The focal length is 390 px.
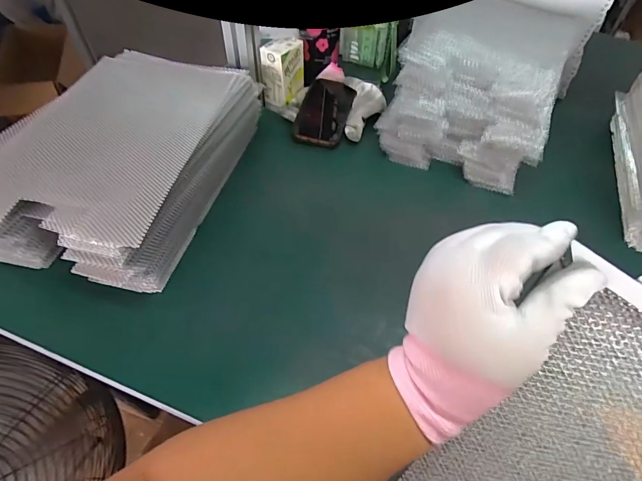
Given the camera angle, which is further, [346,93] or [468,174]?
[346,93]

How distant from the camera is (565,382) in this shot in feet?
0.770

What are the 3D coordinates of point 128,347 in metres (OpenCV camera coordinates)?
(-0.203, 0.114, 0.439)

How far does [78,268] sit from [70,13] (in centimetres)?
166.3

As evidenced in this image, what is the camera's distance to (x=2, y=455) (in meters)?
0.653

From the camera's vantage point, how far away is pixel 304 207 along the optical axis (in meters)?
0.561

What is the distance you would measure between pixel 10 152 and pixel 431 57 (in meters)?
0.547

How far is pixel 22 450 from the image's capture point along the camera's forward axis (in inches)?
26.99

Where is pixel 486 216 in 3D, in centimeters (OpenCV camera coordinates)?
(25.6, -3.7, 58.7)

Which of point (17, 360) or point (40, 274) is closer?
point (40, 274)

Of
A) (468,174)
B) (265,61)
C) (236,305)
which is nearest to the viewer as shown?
(236,305)

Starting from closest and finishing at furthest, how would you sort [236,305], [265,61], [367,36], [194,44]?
[236,305] → [265,61] → [367,36] → [194,44]

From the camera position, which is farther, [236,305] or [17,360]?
[17,360]

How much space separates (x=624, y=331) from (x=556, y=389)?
5.6 centimetres

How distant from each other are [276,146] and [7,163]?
0.336 metres

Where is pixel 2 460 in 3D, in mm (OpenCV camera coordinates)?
(-486, 338, 652)

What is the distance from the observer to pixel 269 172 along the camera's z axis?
598mm

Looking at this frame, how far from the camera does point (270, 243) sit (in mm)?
527

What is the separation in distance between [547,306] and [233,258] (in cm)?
38.6

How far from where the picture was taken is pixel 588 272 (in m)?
0.204

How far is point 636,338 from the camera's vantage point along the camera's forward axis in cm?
21.1

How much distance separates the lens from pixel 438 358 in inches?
8.38

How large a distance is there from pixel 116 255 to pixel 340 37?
544 millimetres
